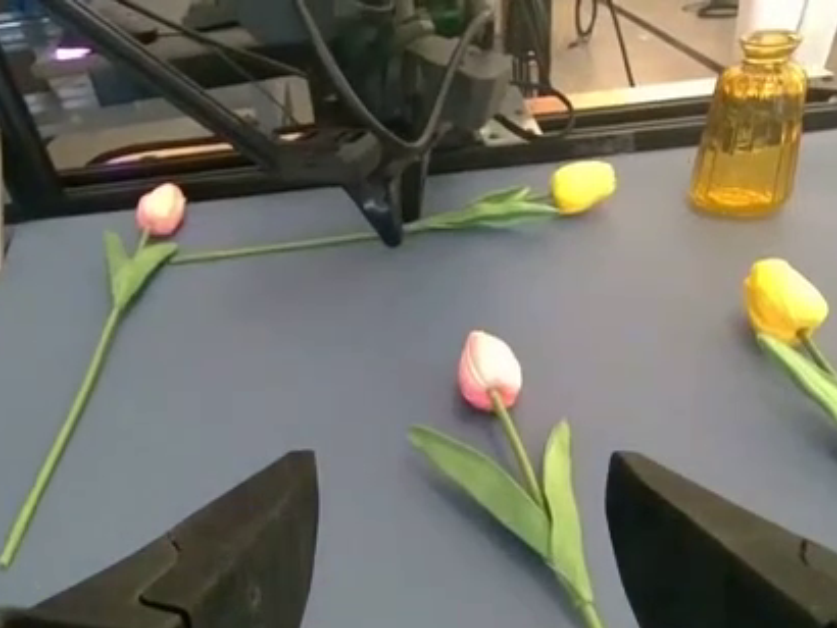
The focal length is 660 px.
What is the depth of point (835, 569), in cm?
6.7
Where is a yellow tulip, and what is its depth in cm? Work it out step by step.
Location: (584, 182)
Endpoints: (552, 194), (615, 178)
Size in pixels = sqrt((615 - 552)^2 + (194 - 178)^2) = 65 px
Real size ≈ 4.5 cm
Distance from the camera = focal length * real size / size in pixels = 660 * 4.5 / 65 = 45.7 cm
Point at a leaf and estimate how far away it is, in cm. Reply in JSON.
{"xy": [470, 469], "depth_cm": 28.2}
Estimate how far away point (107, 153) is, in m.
0.66
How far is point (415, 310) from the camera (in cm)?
40.7
